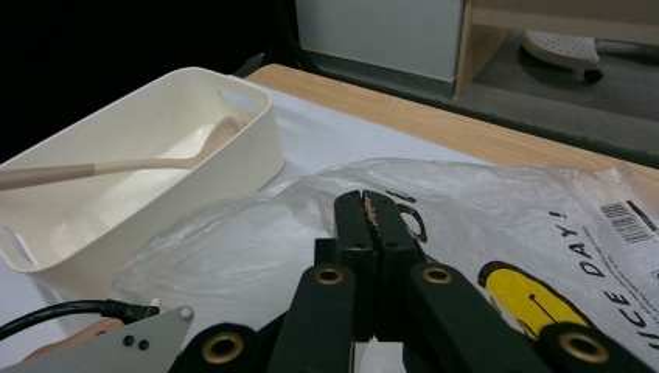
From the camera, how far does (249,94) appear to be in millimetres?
404

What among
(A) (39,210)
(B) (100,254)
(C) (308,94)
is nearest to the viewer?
(B) (100,254)

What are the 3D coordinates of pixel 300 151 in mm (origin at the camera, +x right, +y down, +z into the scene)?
(-37, -46, 445)

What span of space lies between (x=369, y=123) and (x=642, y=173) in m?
0.312

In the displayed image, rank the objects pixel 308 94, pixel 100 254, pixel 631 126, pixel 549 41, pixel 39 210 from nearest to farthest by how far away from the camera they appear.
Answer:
pixel 100 254 < pixel 39 210 < pixel 308 94 < pixel 631 126 < pixel 549 41

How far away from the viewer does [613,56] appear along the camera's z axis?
5.083ft

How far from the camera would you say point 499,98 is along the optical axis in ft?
4.800

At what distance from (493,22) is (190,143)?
1.242m

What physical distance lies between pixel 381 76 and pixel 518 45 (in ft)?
2.446

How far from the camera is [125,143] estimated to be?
444 mm

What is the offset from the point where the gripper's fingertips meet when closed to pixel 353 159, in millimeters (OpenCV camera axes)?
(22, -40, 308)

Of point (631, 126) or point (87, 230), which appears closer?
point (87, 230)

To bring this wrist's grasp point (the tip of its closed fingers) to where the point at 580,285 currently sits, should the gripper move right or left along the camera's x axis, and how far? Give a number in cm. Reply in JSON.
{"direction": "right", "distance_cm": 18.6}

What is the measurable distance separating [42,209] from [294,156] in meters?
0.298

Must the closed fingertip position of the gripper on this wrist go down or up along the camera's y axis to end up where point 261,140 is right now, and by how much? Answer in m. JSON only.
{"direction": "up", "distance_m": 0.056}

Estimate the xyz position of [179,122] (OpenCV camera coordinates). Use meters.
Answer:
(-0.218, -0.094, 0.491)

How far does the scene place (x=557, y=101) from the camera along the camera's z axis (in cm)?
139.2

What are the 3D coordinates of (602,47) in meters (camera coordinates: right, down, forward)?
(1.299, -0.660, 1.593)

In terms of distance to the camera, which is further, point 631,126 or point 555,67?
point 555,67

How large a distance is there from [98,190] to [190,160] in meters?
0.125

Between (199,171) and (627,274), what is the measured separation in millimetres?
367

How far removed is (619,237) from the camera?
0.292m

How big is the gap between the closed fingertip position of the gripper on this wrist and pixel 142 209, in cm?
23.4

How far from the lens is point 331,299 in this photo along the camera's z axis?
6.2cm

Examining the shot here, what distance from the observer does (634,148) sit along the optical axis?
1153 millimetres

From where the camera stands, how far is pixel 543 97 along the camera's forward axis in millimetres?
1422

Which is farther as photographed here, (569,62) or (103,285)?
(569,62)
